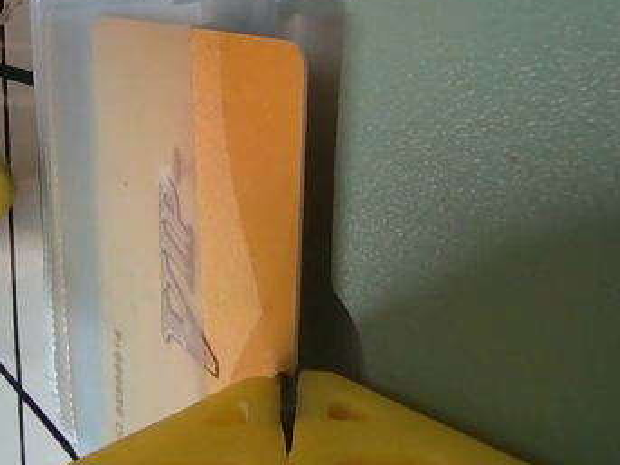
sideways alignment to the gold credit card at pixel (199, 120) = 0.5in to the left.
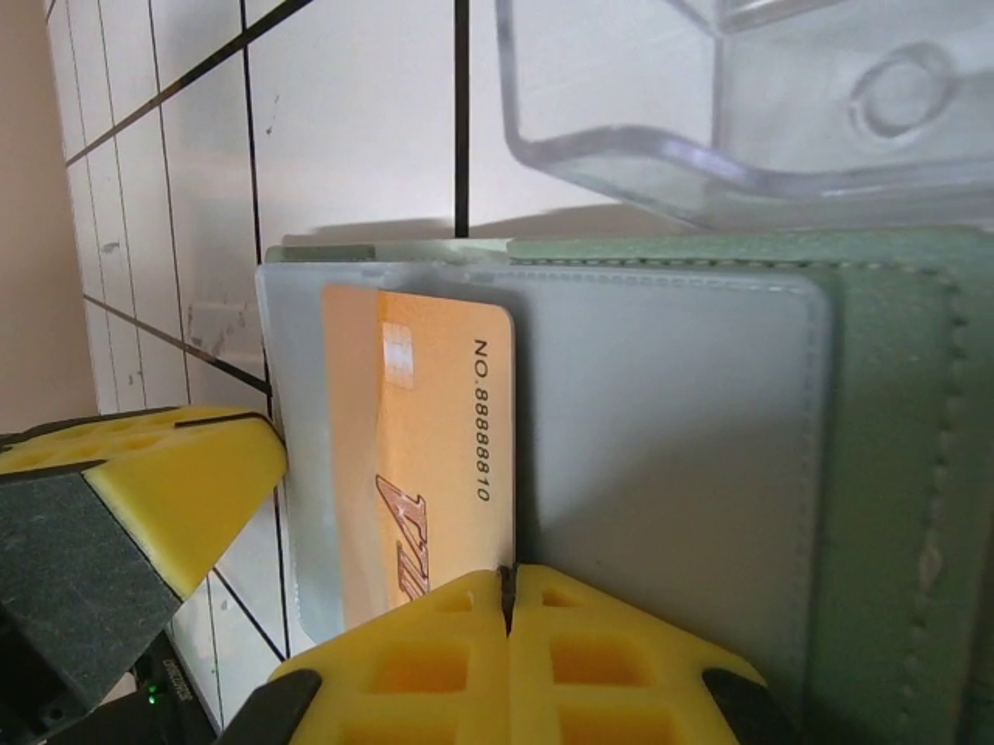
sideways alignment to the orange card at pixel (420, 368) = 0.6in to the left.
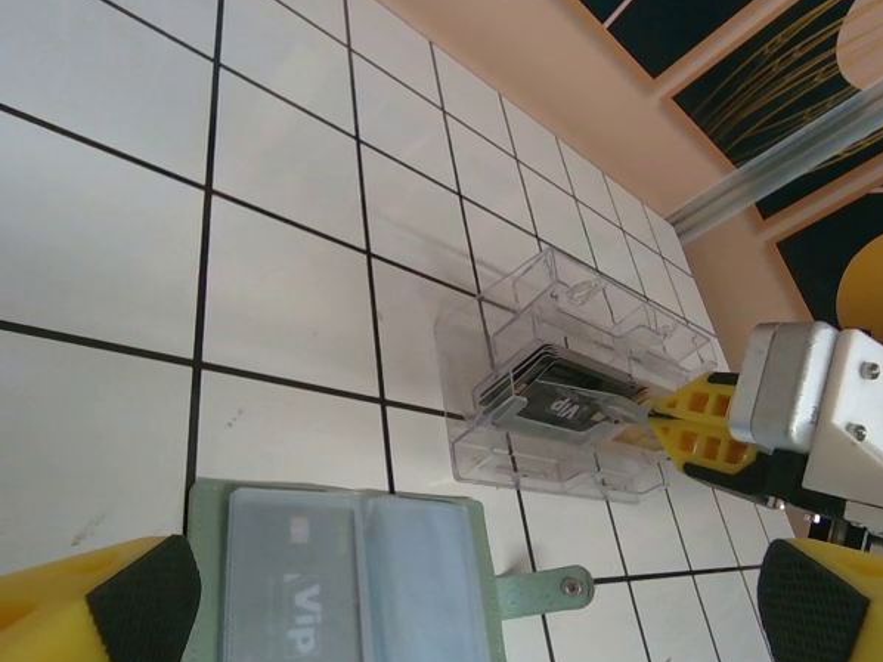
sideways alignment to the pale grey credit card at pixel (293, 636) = 2.7in to the left.
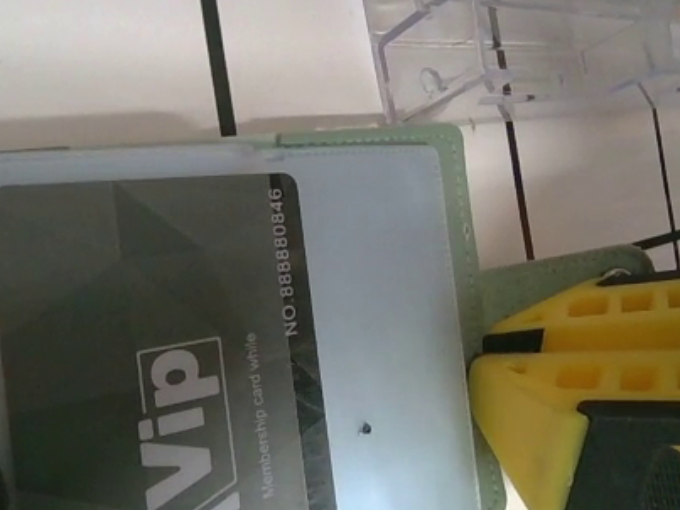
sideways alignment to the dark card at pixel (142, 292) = 1.2in to the left.
